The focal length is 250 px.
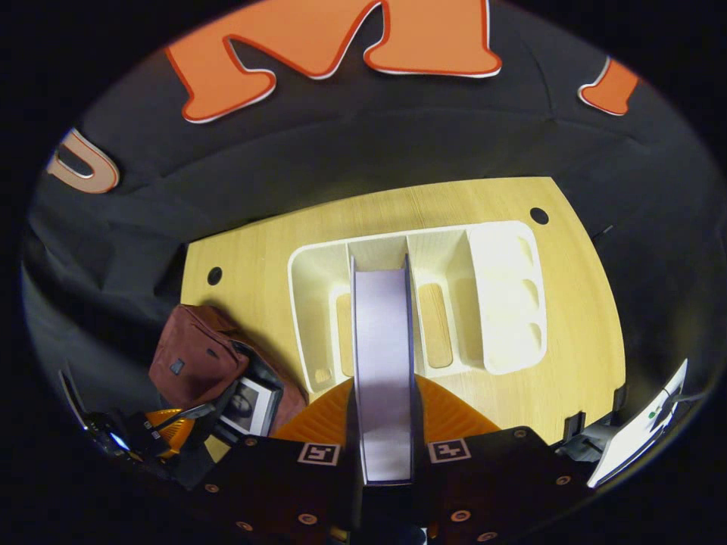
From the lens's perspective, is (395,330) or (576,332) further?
(576,332)

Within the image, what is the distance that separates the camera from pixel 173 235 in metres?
0.473

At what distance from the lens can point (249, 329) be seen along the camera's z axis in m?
0.498

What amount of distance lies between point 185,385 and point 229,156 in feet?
1.691

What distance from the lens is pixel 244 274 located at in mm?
551

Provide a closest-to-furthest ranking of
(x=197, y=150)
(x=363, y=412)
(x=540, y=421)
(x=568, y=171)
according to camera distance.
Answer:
(x=363, y=412) < (x=197, y=150) < (x=540, y=421) < (x=568, y=171)

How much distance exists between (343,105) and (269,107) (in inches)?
3.54

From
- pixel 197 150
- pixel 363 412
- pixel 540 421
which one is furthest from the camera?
pixel 540 421

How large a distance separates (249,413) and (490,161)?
0.770 m

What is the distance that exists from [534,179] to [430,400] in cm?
71.3

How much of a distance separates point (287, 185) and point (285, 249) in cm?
18.8

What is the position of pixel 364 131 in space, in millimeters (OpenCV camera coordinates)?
(-1, -228, 292)

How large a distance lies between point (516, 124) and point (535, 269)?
263 millimetres

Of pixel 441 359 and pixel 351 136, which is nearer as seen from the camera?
pixel 351 136

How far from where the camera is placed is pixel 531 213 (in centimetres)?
48.4

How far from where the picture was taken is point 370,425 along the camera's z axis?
10.5 cm

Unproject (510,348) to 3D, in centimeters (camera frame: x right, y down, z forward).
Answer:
(19.4, 11.4, 26.8)

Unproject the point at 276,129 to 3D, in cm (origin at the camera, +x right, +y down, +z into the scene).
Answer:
(-11.7, -21.5, 25.5)

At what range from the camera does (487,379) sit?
37.5 centimetres

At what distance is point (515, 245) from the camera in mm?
292

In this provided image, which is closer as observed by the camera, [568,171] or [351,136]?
[351,136]

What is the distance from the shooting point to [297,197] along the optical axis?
1.621 ft

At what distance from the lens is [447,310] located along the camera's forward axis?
0.434 m
